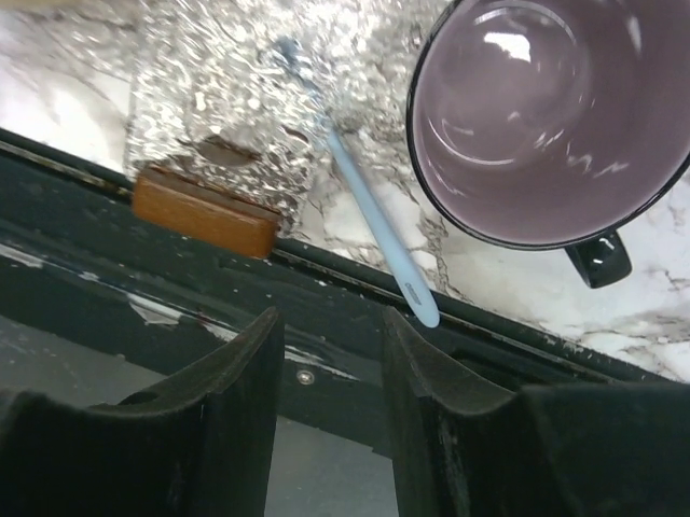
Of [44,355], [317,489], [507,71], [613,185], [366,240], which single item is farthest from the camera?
[317,489]

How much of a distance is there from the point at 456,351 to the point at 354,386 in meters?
0.076

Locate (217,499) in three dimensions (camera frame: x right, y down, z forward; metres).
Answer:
(-0.024, 0.043, 0.075)

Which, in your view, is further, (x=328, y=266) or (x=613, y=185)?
(x=328, y=266)

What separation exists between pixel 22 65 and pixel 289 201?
0.589 ft

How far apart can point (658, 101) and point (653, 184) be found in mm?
29

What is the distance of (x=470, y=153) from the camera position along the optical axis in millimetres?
219

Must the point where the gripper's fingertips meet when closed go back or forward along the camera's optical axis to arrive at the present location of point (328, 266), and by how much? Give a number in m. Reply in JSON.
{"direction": "forward", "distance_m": 0.113}

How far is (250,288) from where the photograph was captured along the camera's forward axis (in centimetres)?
27.4

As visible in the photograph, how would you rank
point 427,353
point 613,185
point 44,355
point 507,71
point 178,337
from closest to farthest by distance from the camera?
point 427,353 < point 613,185 < point 507,71 < point 178,337 < point 44,355

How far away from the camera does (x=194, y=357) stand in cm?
30.0

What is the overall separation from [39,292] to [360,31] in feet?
0.894

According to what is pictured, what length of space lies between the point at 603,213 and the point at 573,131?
0.228 feet

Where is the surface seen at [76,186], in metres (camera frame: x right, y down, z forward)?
(-0.166, -0.046, 0.255)

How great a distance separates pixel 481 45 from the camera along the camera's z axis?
19.7 centimetres

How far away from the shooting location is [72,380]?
0.326 metres

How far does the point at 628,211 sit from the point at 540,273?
0.372 feet

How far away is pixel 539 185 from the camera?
0.167 meters

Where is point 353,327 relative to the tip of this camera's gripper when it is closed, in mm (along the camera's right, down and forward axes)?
(9, 24, 130)

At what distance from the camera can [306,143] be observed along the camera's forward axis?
0.159m

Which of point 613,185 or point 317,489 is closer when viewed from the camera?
point 613,185

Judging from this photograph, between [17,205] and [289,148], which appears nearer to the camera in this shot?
[289,148]

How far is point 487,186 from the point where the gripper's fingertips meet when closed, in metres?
0.102

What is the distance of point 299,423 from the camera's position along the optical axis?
321 mm

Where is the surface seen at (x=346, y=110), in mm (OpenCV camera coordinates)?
(-1, -78, 216)

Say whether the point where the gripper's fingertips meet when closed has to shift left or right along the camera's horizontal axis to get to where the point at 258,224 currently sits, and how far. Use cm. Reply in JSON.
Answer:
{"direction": "left", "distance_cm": 2.9}

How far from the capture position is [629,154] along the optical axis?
145 millimetres
